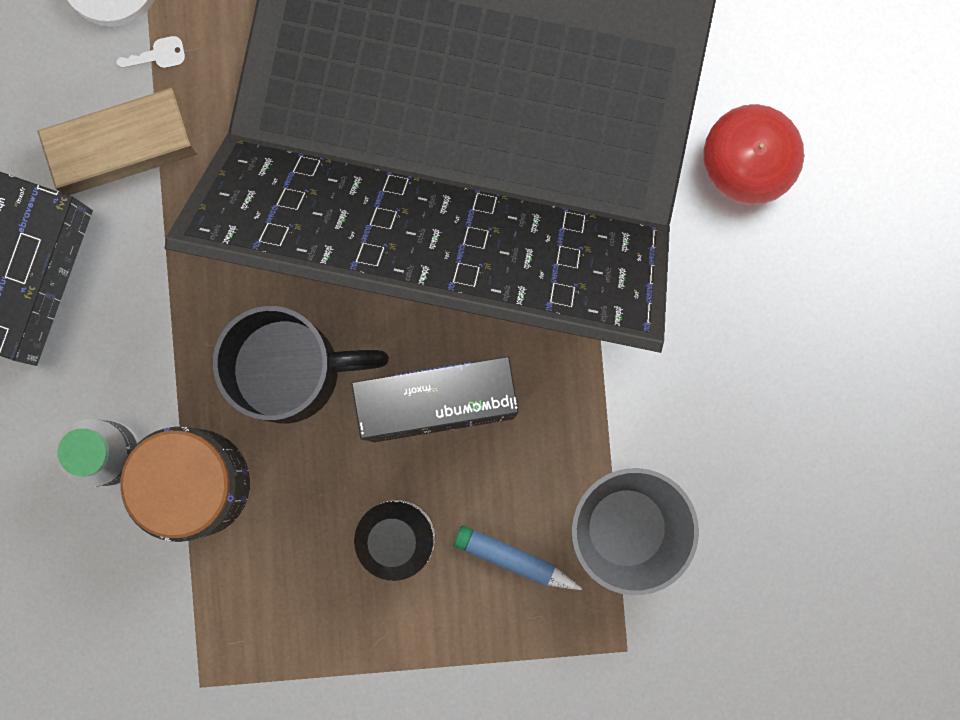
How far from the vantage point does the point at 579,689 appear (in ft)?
4.851

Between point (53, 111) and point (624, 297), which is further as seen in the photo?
point (53, 111)

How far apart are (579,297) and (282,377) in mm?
241

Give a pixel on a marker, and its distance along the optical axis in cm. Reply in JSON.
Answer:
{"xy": [512, 559], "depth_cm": 146.7}

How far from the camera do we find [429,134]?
4.869 ft

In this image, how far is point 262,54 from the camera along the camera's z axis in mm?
1486

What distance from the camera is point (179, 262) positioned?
1491mm

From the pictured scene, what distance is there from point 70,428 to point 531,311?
12.33 inches

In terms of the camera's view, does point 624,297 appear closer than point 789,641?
Yes

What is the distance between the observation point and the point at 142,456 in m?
1.368

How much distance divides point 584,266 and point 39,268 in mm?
349

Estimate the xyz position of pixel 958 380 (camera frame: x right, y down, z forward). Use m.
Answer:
(0.322, 0.014, 1.489)

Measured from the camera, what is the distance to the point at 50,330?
1.489 metres

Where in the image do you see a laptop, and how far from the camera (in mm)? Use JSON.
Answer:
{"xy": [462, 155], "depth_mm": 1482}

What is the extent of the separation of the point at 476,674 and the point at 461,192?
32.2 cm

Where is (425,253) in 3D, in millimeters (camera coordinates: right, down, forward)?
(-34, -66, 1365)

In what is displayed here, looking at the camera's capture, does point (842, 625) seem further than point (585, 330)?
Yes

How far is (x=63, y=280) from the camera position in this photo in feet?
4.843

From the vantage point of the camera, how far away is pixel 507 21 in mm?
1487
